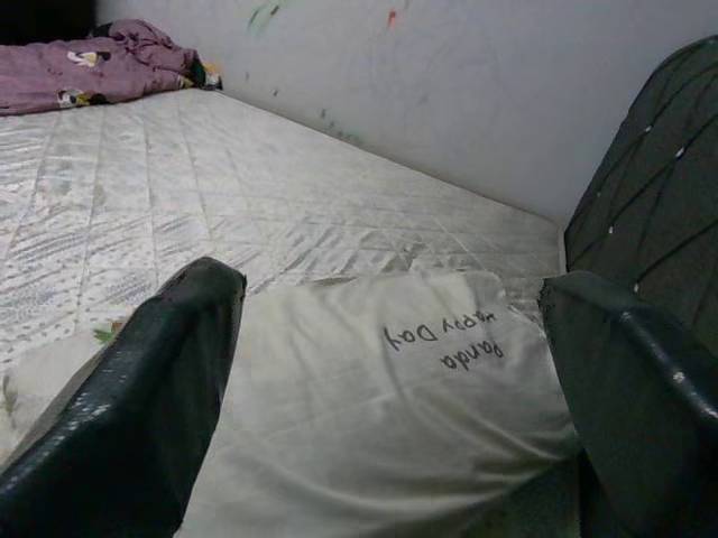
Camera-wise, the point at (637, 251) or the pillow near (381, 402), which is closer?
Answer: the pillow near (381, 402)
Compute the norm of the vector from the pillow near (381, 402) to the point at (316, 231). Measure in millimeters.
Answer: approximately 597 millimeters
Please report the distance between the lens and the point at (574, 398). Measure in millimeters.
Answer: approximately 90 millimeters
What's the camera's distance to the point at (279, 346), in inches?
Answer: approximately 16.1 inches
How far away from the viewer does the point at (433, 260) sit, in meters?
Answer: approximately 0.966 meters
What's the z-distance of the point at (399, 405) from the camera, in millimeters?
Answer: approximately 391 millimeters
